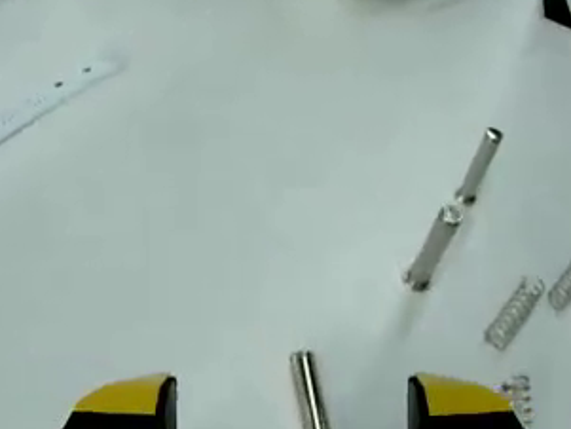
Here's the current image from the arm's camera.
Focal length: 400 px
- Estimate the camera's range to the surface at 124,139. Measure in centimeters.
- 28.7 centimeters
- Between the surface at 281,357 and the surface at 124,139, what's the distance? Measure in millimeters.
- 203 millimeters
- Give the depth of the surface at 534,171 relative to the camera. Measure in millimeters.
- 286 millimeters
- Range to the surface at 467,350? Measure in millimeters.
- 187 millimeters
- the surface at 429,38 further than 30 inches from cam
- No
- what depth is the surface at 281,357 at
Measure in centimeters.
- 18.4 centimeters
